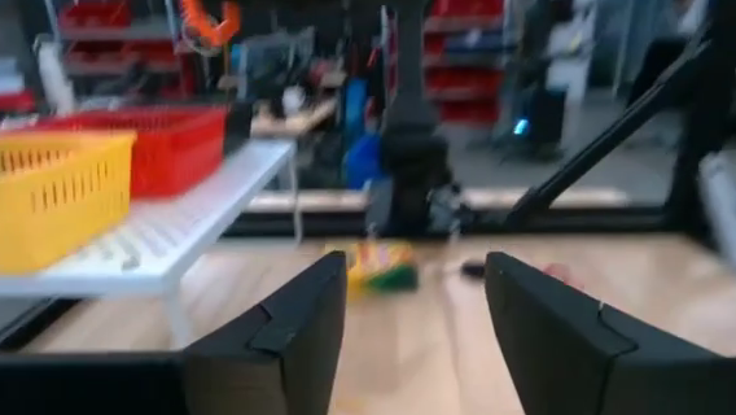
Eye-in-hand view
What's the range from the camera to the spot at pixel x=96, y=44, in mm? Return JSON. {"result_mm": 3705}
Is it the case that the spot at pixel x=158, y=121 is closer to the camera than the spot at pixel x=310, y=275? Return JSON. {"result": false}
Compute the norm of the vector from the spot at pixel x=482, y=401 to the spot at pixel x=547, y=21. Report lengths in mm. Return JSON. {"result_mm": 3858}
